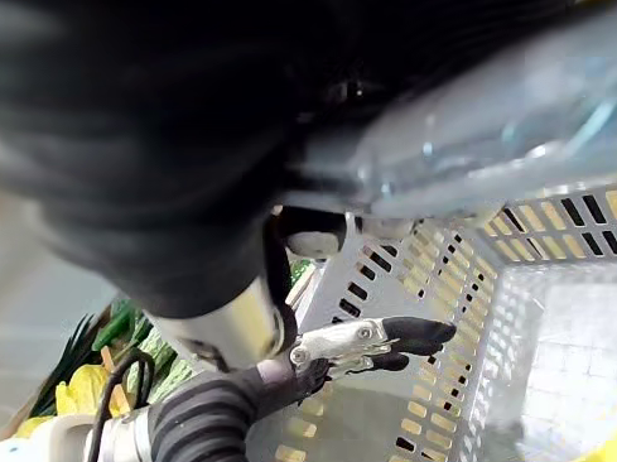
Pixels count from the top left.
Can you tell if the handle at [549, 99] is closer to the camera than the surface at [411, 395]?
yes

Which is further off, the surface at [34, 439] or the surface at [352, 261]?
surface at [352, 261]

Estimate the true distance between the surface at [473, 404] and the handle at [549, 99]. Give it in millimetres.
349

What depth does the camera see the surface at [592, 248] at? Give it in millimetres.
316

Find the distance between the surface at [173, 407] and the camera. Give it in millimetres.
191

How far away from the viewer does the surface at [473, 404] sit? Give it in millimetres.
327

In this photo, does the surface at [491, 254] lie less than 800 mm from the point the shot was taken from?
yes

